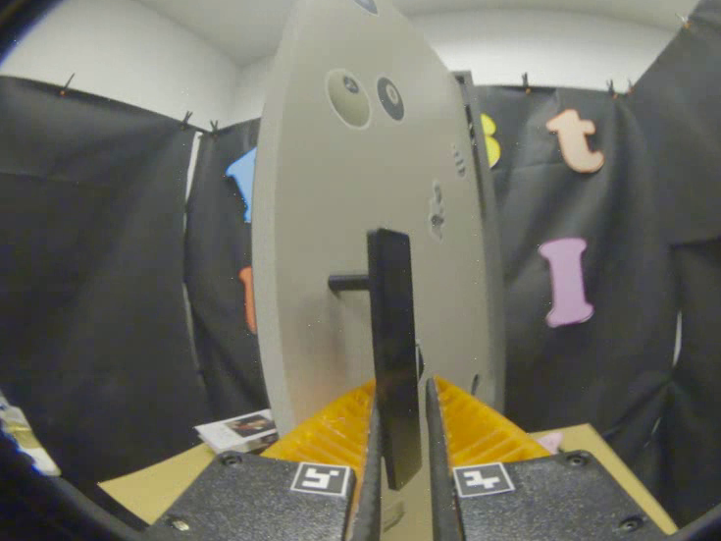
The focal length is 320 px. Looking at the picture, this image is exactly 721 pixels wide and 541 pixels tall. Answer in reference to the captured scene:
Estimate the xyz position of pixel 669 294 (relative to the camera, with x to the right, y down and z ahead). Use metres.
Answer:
(1.080, 0.119, 0.704)

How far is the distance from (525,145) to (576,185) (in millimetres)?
247

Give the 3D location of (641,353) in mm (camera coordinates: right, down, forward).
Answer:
(976, 367, 746)

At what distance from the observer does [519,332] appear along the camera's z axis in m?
0.941

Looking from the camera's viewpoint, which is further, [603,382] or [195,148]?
[195,148]

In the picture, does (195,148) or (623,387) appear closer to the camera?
(623,387)

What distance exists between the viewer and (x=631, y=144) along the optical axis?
2.460 ft

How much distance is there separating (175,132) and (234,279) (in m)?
0.705

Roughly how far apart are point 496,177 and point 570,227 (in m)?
0.326

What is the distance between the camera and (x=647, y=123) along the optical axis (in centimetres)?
63.8

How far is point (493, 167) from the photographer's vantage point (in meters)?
0.982

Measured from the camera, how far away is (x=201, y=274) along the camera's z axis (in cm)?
106.6

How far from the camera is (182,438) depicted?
85.6 centimetres

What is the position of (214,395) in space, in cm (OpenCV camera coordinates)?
(-58.3, 55.4, 104.2)

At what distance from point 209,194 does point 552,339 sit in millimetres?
1373

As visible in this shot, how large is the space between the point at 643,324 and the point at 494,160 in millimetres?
880

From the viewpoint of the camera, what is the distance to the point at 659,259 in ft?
2.386

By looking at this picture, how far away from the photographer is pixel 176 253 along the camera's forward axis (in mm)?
992

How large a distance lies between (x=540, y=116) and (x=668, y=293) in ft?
2.977

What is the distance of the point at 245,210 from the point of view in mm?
1062
